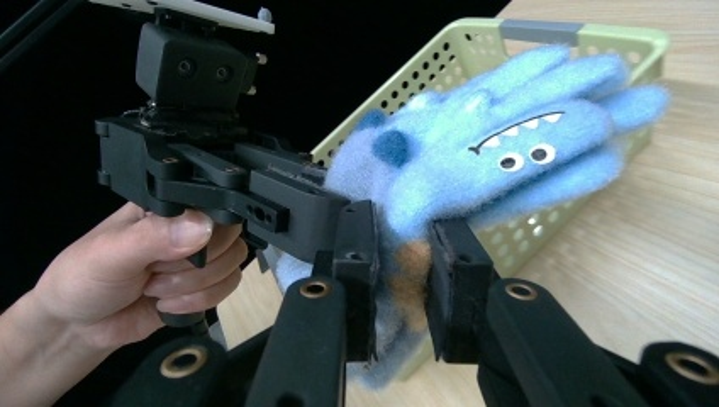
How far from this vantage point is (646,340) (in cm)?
20.8

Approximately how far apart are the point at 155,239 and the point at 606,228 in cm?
27.9

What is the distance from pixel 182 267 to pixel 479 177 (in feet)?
0.52

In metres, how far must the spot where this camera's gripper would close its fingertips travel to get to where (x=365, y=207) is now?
0.02

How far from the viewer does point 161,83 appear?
0.546ft

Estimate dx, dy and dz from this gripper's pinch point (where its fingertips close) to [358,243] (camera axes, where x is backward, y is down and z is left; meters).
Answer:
(0.035, 0.000, 0.009)

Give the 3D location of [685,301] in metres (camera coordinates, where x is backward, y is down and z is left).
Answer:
(-0.209, 0.055, -0.188)

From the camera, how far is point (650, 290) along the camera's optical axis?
0.726 feet

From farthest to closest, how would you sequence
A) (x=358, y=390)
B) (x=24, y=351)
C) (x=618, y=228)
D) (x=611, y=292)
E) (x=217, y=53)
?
(x=358, y=390) → (x=618, y=228) → (x=611, y=292) → (x=24, y=351) → (x=217, y=53)

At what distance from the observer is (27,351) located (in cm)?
19.7

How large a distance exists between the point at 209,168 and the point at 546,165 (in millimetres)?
112

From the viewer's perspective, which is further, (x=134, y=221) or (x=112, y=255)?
(x=134, y=221)

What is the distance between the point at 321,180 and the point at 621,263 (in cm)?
21.1

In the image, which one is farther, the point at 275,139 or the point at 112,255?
the point at 275,139

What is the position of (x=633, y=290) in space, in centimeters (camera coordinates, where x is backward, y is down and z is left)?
(-22.6, 5.3, -17.0)

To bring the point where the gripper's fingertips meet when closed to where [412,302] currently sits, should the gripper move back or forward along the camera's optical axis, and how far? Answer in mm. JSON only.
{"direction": "back", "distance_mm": 21}

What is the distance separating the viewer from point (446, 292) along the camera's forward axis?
0.242ft

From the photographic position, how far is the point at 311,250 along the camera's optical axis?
122 millimetres

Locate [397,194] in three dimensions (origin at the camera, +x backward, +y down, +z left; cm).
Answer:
(-10.2, -0.3, -1.1)

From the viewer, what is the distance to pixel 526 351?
0.05 m

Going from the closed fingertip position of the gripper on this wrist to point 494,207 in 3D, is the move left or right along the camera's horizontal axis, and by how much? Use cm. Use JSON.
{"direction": "right", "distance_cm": 2.5}

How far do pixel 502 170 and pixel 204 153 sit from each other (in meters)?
0.12

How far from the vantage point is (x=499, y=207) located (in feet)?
0.30

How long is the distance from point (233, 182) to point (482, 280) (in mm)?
97

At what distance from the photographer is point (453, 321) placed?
0.239ft

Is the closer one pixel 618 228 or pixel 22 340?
pixel 22 340

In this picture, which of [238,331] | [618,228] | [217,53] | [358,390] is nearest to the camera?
[217,53]
